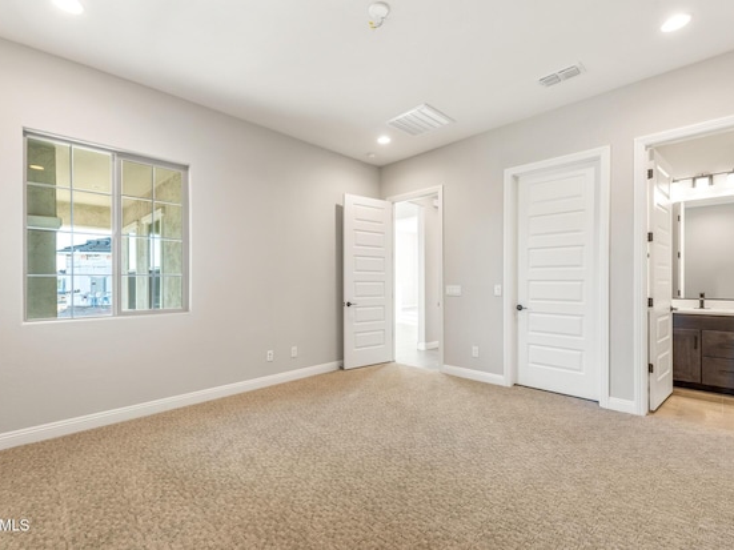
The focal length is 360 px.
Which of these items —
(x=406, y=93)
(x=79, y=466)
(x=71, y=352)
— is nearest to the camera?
(x=79, y=466)

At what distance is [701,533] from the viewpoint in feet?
5.53

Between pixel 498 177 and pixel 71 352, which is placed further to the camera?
pixel 498 177

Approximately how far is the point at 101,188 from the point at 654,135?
478 centimetres

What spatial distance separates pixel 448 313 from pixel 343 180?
2301 mm

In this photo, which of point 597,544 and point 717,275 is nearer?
point 597,544

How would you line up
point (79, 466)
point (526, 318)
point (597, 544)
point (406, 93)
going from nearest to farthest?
point (597, 544) < point (79, 466) < point (406, 93) < point (526, 318)

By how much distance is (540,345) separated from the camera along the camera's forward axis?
12.6 feet

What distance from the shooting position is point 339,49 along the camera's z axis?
270 cm

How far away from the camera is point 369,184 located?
5.32 meters

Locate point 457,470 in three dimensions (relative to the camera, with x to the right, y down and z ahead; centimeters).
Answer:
(57, 122, 223)

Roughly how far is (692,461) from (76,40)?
5168mm

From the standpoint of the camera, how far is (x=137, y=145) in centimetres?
317

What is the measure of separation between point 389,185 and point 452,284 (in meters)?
1.82

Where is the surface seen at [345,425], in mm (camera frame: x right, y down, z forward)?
(-176, 1246, 2940)

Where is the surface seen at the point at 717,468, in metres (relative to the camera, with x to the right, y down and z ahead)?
(2.21, 1.22, 2.26)

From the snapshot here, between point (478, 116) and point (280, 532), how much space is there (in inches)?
156

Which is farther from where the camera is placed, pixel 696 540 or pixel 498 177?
pixel 498 177

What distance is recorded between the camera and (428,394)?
3.74 m

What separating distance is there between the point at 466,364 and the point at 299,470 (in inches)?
107

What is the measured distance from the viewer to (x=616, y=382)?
326 cm

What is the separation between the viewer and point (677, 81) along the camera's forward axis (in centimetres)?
296

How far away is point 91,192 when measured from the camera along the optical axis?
119 inches
